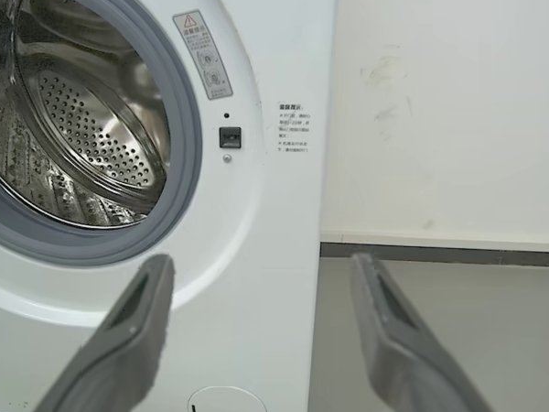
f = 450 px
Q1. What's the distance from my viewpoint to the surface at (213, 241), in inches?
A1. around 20.4 in

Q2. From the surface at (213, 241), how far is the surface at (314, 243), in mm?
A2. around 117 mm

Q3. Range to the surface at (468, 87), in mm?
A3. around 977 mm

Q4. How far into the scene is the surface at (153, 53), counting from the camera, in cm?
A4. around 43.5 cm

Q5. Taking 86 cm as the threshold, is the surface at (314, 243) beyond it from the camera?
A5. no

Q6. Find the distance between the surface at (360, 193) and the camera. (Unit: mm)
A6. around 1095 mm

